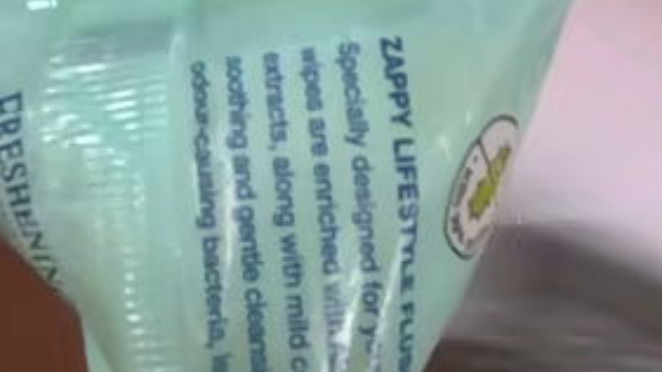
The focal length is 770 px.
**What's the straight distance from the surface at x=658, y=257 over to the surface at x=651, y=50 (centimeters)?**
17

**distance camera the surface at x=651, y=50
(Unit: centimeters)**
45

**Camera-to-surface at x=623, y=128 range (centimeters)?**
49

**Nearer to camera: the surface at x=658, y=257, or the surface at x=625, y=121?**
surface at x=625, y=121

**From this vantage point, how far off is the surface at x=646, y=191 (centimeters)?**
52

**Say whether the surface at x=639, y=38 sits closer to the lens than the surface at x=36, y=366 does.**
yep

